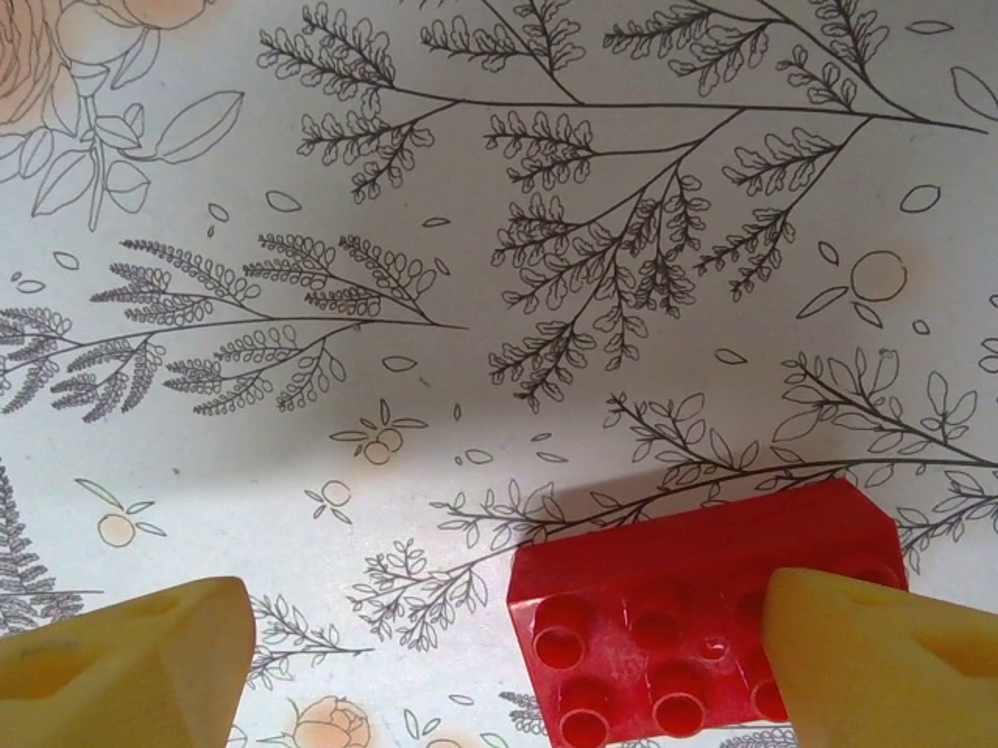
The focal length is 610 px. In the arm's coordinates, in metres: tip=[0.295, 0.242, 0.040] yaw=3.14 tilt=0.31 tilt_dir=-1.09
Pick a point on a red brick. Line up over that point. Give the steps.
Red brick: pixel (702, 639)
Where the gripper would land: (525, 548)
Gap right in the image ≈ 0.030 m
Gap up in the image ≈ -0.010 m
Image right, in the arm's axes = (cos(yaw), sin(yaw)) = (cos(3.14), sin(3.14)) = (-1.000, 0.002)
Image up, in the arm's axes = (-sin(yaw), cos(yaw)) = (-0.002, -1.000)
Move = gap right · image right + gap up · image up = 0.030 · (-1.000, 0.002) + (-0.010) · (-0.002, -1.000) = (-0.030, 0.010) m
Goal = tip + move = (0.295, 0.242) + (-0.030, 0.010) = (0.265, 0.252) m
Distance to move = √((-0.030)² + 0.010²) = 0.032 m
Lined up before the move (within 0.02 m)? 0.032 ≥ 0.02, so no
